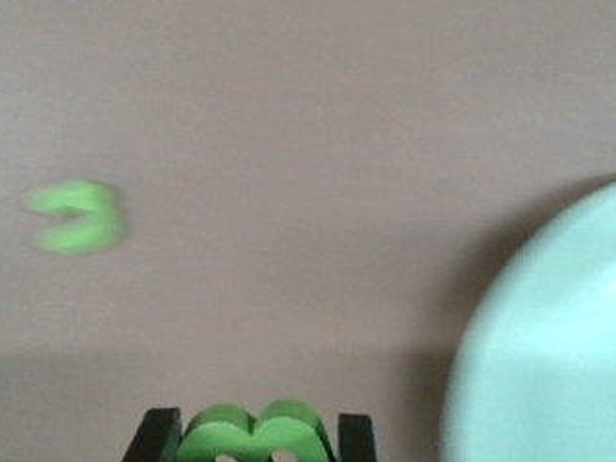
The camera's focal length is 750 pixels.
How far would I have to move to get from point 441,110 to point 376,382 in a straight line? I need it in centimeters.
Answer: 10.5
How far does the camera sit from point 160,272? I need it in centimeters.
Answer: 27.6
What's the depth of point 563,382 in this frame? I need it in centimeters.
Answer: 27.8
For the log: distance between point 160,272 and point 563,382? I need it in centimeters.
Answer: 15.4
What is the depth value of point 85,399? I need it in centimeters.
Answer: 27.5
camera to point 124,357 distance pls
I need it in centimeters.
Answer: 27.6
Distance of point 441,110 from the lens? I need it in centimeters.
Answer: 28.1
